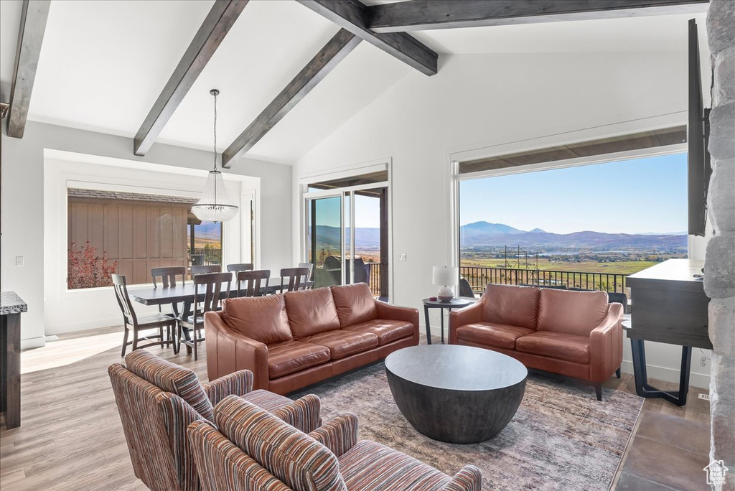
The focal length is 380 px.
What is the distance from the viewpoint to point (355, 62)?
512 cm

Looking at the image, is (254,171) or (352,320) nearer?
(352,320)

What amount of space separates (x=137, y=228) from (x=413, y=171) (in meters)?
4.86

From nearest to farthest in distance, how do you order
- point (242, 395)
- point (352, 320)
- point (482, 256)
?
point (242, 395), point (352, 320), point (482, 256)

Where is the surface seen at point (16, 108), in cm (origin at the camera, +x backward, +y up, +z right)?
(-425, 154, -392)

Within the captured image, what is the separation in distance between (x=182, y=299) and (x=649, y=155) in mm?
5146

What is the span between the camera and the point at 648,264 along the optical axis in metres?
3.92

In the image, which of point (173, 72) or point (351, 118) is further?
point (351, 118)

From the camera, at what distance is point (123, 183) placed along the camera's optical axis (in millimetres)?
6395

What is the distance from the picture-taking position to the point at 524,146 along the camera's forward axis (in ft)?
15.1

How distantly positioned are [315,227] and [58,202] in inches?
159

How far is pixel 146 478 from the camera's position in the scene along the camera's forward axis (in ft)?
5.56

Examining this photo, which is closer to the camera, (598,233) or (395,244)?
(598,233)

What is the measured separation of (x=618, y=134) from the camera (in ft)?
13.1

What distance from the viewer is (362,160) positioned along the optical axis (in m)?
6.29

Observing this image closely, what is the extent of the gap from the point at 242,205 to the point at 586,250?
6.31 metres

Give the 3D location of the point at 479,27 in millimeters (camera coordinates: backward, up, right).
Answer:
(-4012, 2301, 1187)

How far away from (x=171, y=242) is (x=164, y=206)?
67cm

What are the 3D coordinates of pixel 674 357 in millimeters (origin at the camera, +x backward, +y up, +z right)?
(-3631, -1067, 2933)

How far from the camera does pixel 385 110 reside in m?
5.95

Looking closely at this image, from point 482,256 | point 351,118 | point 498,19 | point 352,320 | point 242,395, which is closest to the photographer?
point 242,395

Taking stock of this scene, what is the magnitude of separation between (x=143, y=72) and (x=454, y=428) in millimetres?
4868

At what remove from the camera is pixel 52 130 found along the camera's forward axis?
16.4 ft
